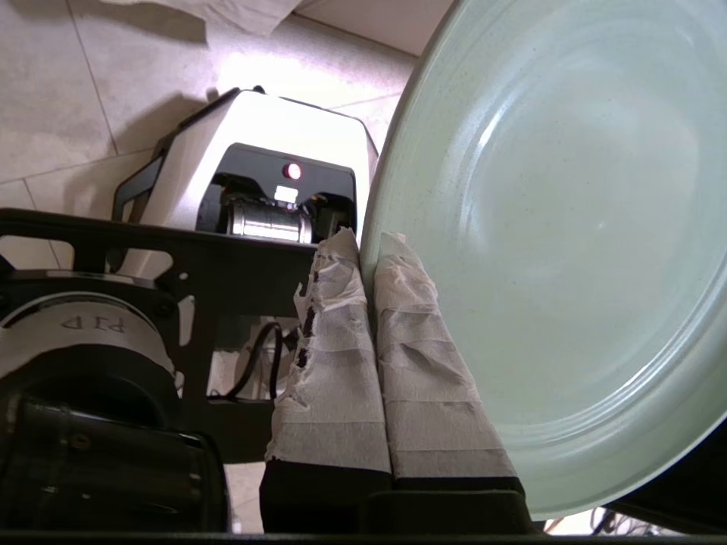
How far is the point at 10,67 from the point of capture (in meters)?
0.829

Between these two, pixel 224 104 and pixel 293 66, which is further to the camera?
pixel 293 66

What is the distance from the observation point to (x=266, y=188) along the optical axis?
36.51 inches

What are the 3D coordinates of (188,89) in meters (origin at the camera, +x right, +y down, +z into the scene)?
(-0.359, -0.374, 0.981)

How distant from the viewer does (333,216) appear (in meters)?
0.981

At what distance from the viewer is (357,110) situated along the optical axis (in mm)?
1165

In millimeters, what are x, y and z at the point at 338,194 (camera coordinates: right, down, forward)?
(-52, -154, 974)

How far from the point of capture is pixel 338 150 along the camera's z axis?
3.067ft

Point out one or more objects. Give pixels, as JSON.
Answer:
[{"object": "pale mint-green plate", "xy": [594, 249]}]

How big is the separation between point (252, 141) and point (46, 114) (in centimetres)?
41.0

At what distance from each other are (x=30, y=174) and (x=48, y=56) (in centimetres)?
22.0

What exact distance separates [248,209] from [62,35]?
0.460 metres

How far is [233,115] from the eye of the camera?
0.805 metres

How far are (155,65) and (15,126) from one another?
0.283 m

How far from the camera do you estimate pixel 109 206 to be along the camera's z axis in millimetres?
975

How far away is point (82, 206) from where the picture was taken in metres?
0.950
